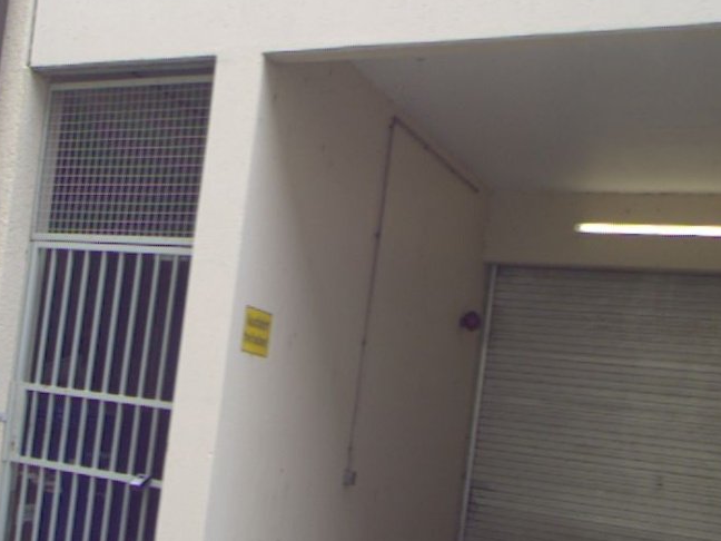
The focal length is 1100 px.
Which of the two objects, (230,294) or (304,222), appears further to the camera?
(304,222)

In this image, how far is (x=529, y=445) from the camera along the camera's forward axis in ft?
32.7

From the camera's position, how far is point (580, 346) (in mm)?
9963

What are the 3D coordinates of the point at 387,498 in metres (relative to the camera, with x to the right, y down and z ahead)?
(0.20, 1.64, 8.28)

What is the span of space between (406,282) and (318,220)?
1658mm

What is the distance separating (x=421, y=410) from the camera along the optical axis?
29.1 feet

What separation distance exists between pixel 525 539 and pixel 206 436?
4.76m

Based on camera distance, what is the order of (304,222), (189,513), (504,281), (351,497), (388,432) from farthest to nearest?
(504,281) > (388,432) > (351,497) > (304,222) > (189,513)

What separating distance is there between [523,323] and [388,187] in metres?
2.83

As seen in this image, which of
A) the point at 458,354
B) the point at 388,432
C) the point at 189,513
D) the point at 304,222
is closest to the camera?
the point at 189,513

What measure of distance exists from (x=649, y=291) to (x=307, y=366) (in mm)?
4088

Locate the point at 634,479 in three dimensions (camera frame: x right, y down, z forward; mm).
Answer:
(2269, 1708, 9639)

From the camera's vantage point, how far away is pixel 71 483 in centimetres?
759

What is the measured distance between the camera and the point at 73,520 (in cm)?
763

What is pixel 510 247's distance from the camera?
1015 centimetres

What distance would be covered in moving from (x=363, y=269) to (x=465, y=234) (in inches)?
86.3

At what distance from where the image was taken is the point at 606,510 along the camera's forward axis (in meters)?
9.66

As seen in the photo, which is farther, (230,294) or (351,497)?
(351,497)

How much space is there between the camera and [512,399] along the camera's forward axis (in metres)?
10.1

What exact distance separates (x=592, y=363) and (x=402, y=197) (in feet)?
9.12

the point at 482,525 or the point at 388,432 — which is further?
the point at 482,525

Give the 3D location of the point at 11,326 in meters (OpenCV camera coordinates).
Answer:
(-2.15, 0.32, 6.58)

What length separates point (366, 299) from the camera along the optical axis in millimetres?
7630
